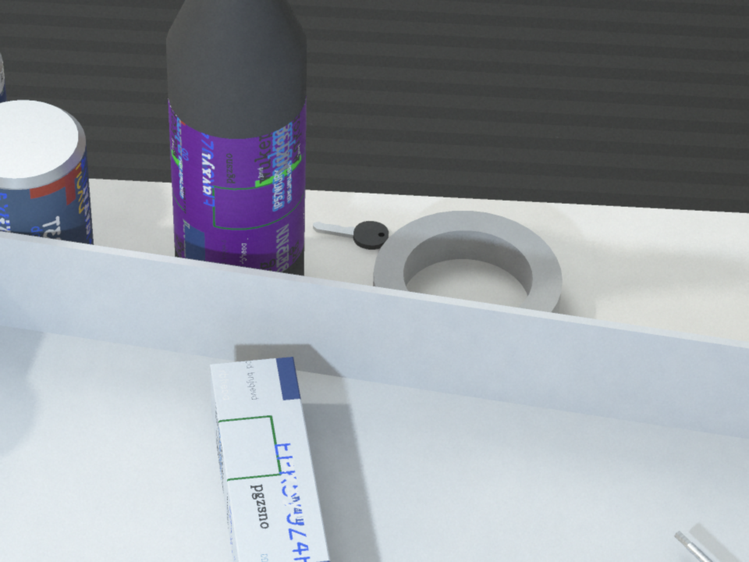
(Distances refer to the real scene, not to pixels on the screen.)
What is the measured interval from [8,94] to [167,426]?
5.153 ft

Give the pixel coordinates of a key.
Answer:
(360, 233)

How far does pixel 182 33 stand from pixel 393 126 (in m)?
1.562

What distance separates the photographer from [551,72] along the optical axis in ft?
9.510

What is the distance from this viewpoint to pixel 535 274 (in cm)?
139.9

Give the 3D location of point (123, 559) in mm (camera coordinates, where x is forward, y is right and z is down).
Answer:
(1268, -133, 148)

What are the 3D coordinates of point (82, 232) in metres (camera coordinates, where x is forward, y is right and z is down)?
(1.371, -0.168, -0.028)

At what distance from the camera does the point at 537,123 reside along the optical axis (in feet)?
9.291

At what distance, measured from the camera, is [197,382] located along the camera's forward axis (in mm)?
1359

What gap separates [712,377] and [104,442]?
0.338 metres

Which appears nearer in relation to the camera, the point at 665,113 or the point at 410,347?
the point at 410,347

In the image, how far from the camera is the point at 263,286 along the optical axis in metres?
1.324

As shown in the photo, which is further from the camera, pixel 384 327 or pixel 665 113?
pixel 665 113

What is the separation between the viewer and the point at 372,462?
1.320 meters

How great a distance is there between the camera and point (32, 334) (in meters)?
1.382

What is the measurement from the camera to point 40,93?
112.00 inches

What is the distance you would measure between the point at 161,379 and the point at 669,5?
1.759 meters

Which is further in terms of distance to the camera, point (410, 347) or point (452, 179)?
point (452, 179)
